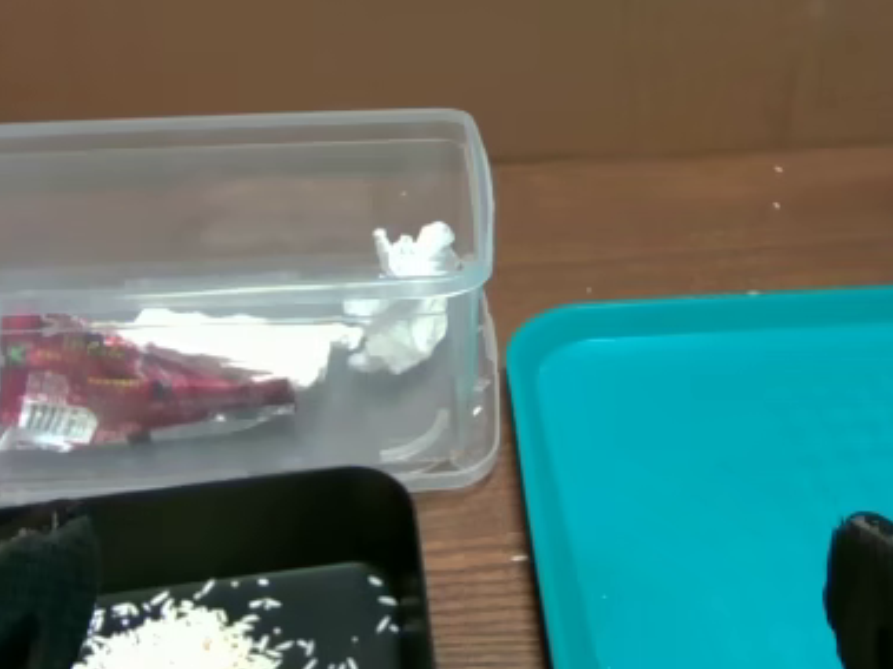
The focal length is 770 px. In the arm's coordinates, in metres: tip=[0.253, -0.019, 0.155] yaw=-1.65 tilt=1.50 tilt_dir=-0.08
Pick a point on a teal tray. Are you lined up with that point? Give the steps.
Teal tray: pixel (738, 415)
Going straight down, the gripper lands: below the image
Offset right in the image ≈ 0.124 m
Offset up in the image ≈ 0.205 m
Image right, in the arm's axes = (cos(yaw), sin(yaw)) = (cos(-1.65), sin(-1.65)) = (-0.079, -0.997)
Image up, in the arm's axes = (-sin(yaw), cos(yaw)) = (0.997, -0.079)
Move = offset right · image right + offset up · image up = 0.124 · (-0.079, -0.997) + 0.205 · (0.997, -0.079) = (0.195, -0.140) m
Goal = tip + move = (0.253, -0.019) + (0.195, -0.140) = (0.448, -0.159) m
Length of the move = √(0.195² + (-0.140)²) = 0.240 m
Lined up (within 0.02 m)? 0.240 ≥ 0.02, so no
